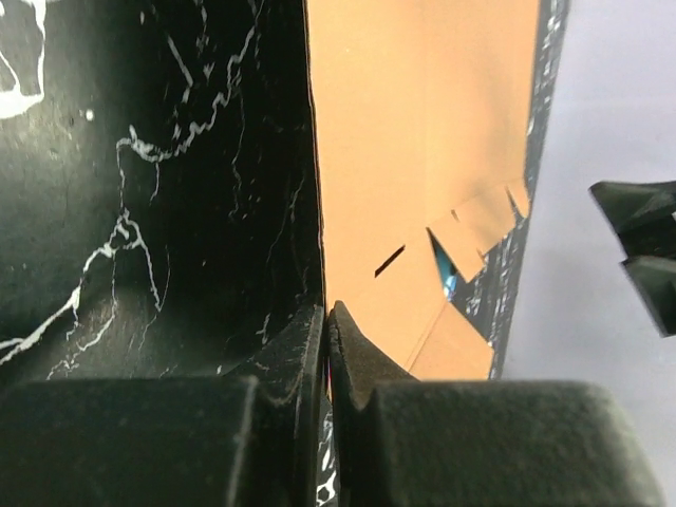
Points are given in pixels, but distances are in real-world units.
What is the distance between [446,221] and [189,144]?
0.263 meters

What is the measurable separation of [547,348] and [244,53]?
71.5 cm

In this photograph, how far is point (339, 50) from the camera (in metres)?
0.222

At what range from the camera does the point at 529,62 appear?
541 mm

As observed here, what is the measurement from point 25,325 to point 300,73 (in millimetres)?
159

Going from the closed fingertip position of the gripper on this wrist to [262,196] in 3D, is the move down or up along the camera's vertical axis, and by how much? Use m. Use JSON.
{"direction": "up", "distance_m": 0.047}

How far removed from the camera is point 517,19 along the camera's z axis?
0.469 m

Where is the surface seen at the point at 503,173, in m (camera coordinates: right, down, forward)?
(0.211, -0.101, 0.503)

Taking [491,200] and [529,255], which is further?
[529,255]

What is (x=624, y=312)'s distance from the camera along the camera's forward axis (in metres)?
0.644

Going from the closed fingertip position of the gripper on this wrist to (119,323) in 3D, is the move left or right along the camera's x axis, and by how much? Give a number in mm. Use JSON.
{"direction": "left", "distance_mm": 76}

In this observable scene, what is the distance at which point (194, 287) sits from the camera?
0.176 meters

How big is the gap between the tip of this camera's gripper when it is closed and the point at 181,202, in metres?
0.072

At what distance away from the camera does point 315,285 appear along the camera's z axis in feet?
0.798

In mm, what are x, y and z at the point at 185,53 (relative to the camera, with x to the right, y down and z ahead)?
(-55, -77, 155)

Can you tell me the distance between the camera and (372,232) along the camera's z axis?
27.0 centimetres

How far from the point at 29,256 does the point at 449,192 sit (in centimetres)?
32.4

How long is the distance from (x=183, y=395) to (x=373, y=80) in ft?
0.826

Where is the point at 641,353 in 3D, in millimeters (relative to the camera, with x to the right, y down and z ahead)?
(484, 151, 635)

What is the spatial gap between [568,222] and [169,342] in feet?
2.297

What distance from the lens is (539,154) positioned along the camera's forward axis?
0.678 m

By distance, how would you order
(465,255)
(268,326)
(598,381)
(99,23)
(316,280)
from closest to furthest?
1. (99,23)
2. (268,326)
3. (316,280)
4. (465,255)
5. (598,381)

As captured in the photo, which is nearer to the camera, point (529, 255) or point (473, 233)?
point (473, 233)

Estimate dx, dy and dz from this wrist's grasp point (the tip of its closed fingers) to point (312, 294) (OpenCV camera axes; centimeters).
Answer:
(-0.9, 0.3, 9.3)

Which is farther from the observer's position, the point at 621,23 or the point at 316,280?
the point at 621,23

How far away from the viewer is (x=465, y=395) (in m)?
0.033

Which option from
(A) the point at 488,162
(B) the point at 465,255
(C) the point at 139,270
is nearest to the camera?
(C) the point at 139,270
